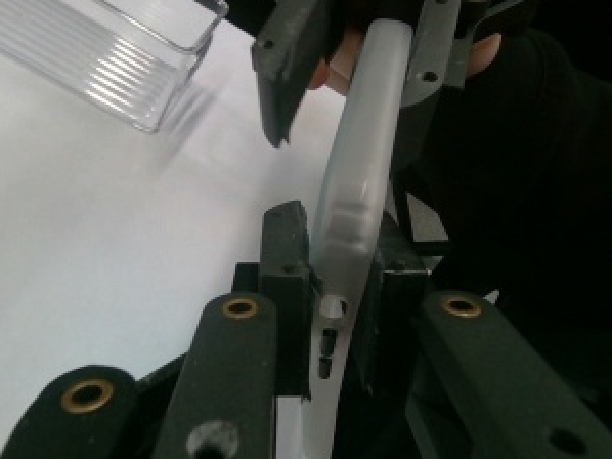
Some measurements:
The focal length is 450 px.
the depth at point x=592, y=193? Round it. 0.30 m
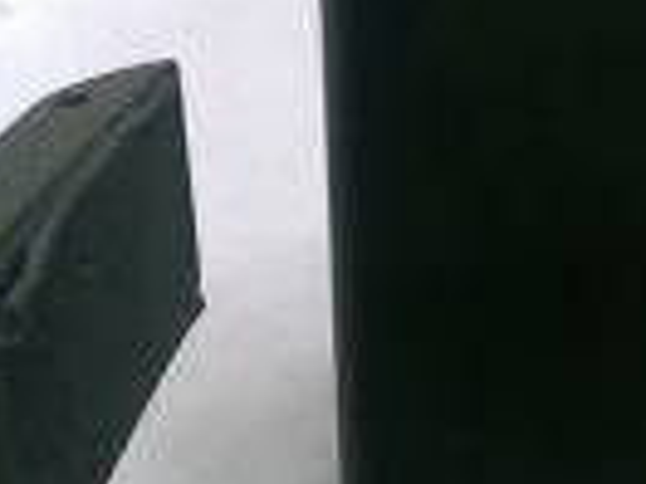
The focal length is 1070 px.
the depth at point x=345, y=173? Round it. 0.13 m
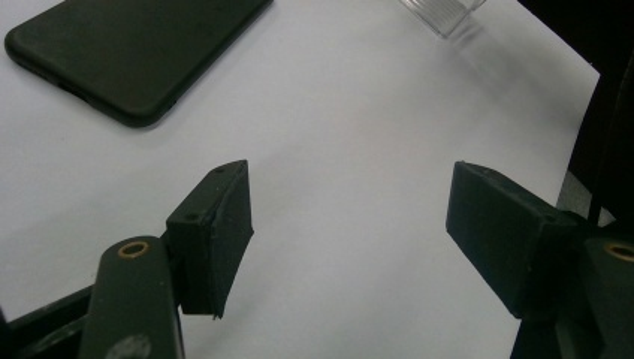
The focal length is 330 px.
the depth at point x=302, y=237? Round it. 0.17 m
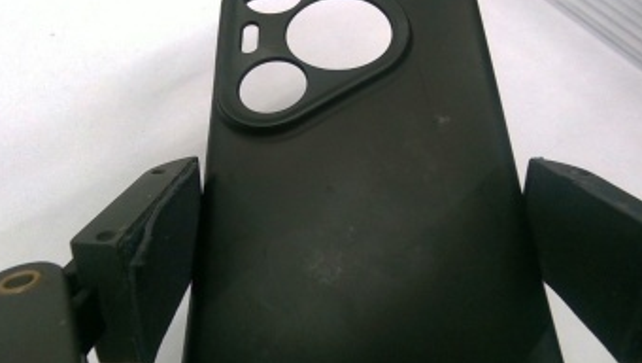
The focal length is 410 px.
the depth at point x=461, y=335? Round it. 0.08 m
